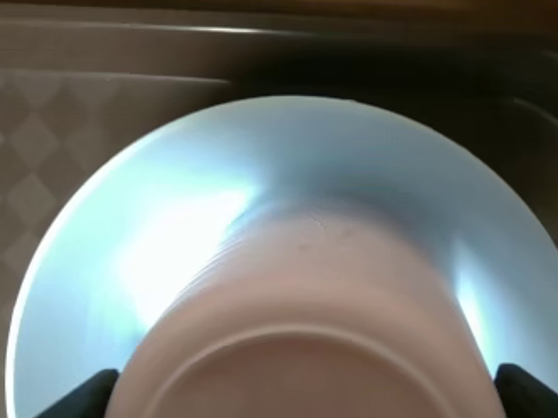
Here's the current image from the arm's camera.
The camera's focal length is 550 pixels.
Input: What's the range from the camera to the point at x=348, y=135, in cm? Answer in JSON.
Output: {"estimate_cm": 11.0}
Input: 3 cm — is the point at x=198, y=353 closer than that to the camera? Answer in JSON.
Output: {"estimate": false}
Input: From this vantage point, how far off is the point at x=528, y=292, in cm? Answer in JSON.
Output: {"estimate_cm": 10.7}
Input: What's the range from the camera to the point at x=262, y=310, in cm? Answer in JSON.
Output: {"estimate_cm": 6.9}
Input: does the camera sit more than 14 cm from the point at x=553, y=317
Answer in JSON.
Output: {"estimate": false}
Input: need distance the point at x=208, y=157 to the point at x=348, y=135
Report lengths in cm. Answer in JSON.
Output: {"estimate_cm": 2.9}
